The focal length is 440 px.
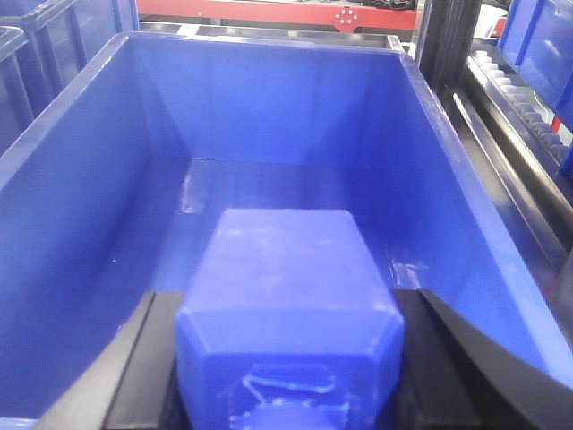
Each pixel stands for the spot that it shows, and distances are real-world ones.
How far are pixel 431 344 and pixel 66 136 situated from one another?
1.227ft

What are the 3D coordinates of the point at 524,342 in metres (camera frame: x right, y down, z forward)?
(0.130, 0.077, 0.245)

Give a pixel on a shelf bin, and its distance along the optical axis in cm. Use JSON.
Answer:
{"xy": [81, 179], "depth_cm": 41.1}

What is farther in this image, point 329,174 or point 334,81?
point 329,174

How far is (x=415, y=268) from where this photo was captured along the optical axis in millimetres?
416

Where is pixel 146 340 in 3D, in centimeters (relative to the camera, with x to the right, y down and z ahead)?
(-2.7, 2.7, 8.7)

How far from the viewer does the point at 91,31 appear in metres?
0.729

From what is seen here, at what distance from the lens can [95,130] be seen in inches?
17.17

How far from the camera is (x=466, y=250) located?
31.9 cm

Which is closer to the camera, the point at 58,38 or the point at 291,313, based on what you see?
the point at 291,313

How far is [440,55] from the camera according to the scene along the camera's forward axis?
33.30 inches

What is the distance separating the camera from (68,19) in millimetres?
648

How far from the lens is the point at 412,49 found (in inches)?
34.15

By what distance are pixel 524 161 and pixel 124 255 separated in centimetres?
57.1

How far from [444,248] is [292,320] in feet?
1.016

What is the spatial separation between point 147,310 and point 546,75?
91.9cm

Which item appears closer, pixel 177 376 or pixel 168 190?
pixel 177 376

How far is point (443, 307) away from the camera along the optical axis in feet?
0.315
